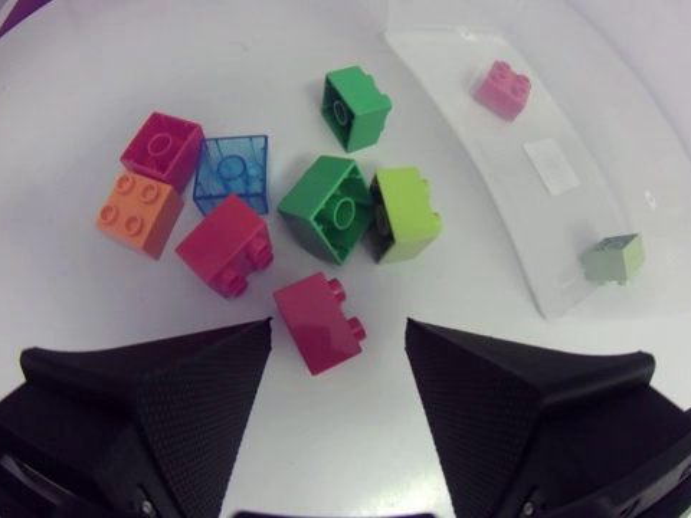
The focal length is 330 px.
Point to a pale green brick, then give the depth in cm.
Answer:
(612,258), 14.5 cm

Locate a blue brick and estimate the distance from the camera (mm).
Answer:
(232, 170), 133 mm

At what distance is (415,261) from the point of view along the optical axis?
0.154m

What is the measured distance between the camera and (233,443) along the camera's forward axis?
0.287 feet

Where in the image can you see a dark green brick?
(330, 207)

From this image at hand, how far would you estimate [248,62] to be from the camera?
0.177 metres

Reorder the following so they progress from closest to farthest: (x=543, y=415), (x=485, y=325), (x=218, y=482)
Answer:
1. (x=543, y=415)
2. (x=218, y=482)
3. (x=485, y=325)

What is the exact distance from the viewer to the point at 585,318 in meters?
0.159

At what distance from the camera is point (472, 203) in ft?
0.552

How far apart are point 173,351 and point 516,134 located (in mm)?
225

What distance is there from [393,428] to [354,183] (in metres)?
0.108

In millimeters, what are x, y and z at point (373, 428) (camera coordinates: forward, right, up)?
(130, 12, -74)

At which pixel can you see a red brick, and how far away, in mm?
(320,321), 110 mm

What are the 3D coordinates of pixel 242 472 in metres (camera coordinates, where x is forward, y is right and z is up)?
(0.116, -0.044, -0.094)

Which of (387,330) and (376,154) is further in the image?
(376,154)

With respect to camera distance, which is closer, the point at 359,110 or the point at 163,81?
the point at 359,110

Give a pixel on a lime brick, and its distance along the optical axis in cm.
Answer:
[405, 213], 12.5 cm

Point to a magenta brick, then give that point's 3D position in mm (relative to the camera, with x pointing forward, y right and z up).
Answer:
(161, 148), at (136, -90, 53)

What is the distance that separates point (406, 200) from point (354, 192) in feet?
0.076

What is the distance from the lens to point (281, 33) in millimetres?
189

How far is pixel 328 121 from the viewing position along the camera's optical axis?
167mm

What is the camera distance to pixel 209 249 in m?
0.111

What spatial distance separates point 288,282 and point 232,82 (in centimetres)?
12.9
